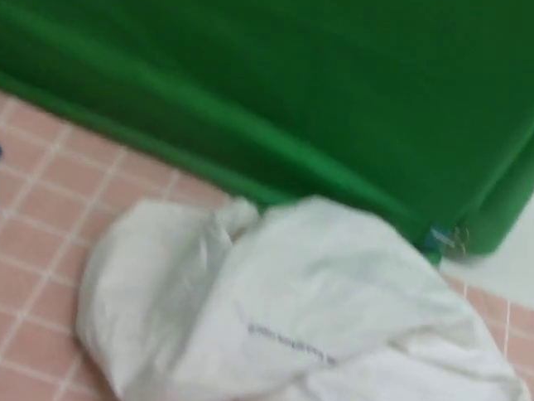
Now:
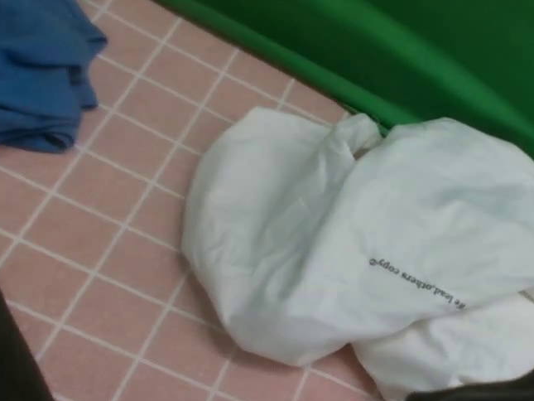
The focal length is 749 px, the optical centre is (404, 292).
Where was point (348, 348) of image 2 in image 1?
out of view
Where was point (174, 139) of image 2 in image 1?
[66, 234]
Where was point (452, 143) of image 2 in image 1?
[320, 220]
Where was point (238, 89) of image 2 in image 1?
[126, 184]
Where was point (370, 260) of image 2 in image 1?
[249, 327]
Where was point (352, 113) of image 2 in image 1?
[232, 195]
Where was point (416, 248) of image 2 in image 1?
[289, 313]
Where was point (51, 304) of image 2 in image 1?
out of view
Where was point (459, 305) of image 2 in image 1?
[330, 360]
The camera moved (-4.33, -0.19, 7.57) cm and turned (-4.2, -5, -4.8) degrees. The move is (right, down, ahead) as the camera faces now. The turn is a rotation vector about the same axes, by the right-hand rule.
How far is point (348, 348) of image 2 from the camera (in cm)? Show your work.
In image 1: out of view, so can't triangulate
Estimated depth ≈ 50.6 cm
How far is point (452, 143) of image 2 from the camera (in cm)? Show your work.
In image 1: (320, 220)
Lens distortion: small
With the camera's turn undone = (320, 220) rotated by (4.2, 5, 4.8) degrees = (394, 161)
Disparity in x = 394 − 452 = -58 px
Pixels from centre = 394 − 404 = -10 px
Depth = (focal length × move right − pixels from centre × move ahead) ÷ disparity = (749 × (-4.33) − (-10) × 7.57) ÷ (-58) = (-3243.17 − (-75.7)) ÷ (-58) = -3167.47 ÷ (-58) = 54.6 cm
